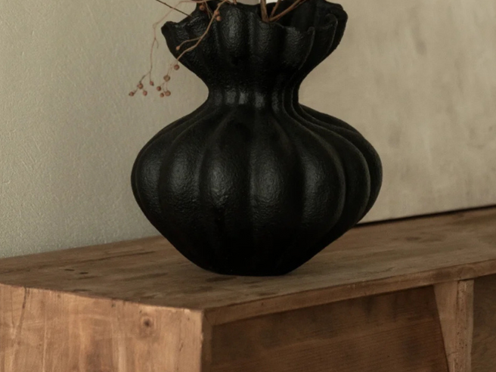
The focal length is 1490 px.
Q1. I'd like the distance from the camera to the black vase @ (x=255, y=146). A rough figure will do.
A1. 149 cm

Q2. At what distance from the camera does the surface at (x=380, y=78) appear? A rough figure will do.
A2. 198 cm

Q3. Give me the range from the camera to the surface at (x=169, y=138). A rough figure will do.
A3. 153 cm

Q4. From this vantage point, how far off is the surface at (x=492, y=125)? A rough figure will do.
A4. 210 cm

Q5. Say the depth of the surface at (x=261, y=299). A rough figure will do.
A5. 139 cm

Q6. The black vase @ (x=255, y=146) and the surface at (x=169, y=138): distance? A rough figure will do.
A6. 10 cm

